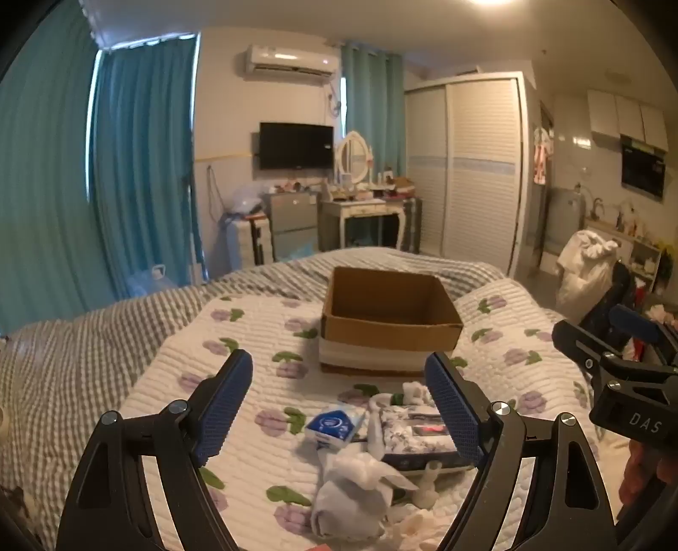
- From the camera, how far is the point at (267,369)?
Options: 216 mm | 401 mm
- 401 mm
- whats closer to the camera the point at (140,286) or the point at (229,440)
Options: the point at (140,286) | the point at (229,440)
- the point at (229,440)
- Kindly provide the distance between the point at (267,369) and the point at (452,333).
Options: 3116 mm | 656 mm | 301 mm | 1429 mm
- 301 mm
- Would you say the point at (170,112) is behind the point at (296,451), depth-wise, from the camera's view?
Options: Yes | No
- Yes
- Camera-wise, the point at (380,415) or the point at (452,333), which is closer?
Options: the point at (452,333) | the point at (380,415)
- the point at (380,415)
